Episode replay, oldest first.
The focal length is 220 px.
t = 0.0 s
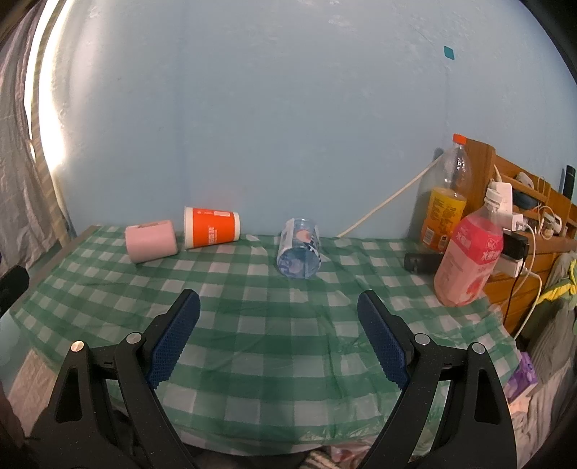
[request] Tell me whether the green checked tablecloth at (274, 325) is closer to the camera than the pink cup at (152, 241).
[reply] Yep.
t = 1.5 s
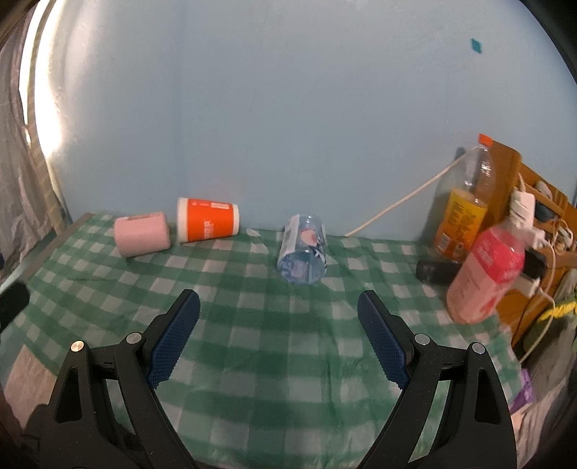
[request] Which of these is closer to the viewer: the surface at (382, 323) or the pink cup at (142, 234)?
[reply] The surface at (382, 323).
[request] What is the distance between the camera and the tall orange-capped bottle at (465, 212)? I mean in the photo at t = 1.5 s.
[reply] 29.8 centimeters.
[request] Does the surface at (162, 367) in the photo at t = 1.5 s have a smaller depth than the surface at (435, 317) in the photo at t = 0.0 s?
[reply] Yep.
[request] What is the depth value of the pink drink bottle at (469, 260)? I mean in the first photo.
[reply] 24.2 centimeters.
